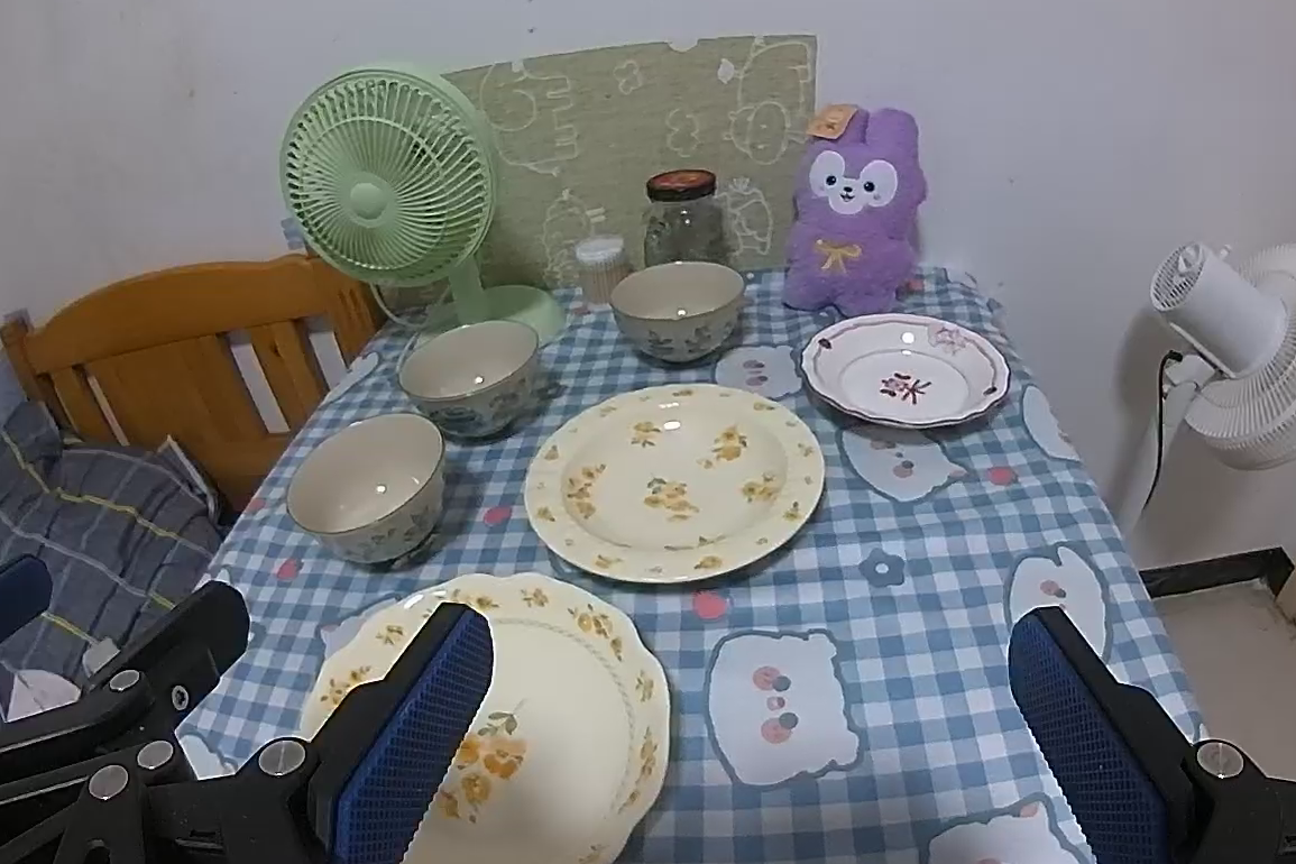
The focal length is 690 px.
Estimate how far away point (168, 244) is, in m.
0.712
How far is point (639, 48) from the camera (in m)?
0.647
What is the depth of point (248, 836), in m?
0.054
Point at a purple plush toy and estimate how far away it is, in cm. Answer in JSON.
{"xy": [851, 257], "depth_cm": 66.5}
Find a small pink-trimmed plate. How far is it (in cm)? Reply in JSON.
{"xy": [881, 368], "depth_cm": 61.0}
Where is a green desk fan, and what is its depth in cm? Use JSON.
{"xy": [389, 166], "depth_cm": 48.9}
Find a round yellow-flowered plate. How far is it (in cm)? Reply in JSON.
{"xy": [663, 485], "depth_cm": 50.1}
